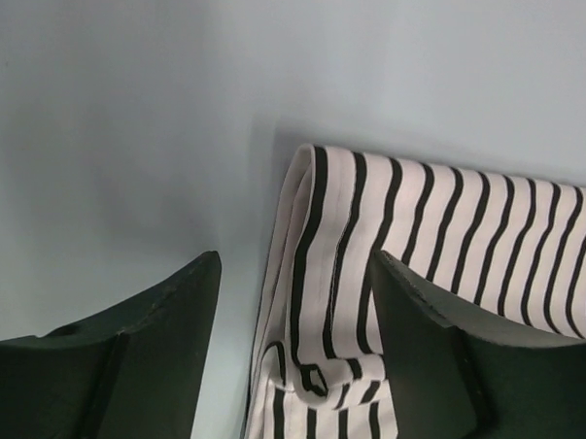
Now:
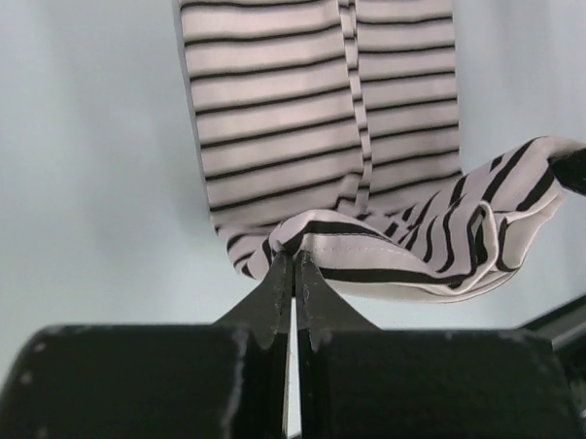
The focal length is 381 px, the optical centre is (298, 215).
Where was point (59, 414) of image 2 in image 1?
on the gripper
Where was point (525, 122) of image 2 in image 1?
out of view
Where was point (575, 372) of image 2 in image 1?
out of view
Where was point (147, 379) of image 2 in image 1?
on the gripper
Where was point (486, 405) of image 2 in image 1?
on the gripper
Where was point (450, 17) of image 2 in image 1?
out of view
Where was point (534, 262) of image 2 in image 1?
out of view
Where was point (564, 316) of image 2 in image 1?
out of view
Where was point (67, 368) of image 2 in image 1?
on the gripper
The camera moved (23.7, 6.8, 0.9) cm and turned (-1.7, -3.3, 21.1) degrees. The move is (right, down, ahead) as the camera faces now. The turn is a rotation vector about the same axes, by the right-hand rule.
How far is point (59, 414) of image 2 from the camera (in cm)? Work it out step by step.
In image 1: it moves with the camera, so can't triangulate
Depth by eye ~ 3.0 cm
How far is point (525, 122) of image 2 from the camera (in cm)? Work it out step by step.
In image 1: out of view, so can't triangulate
Depth by eye ~ 31.6 cm
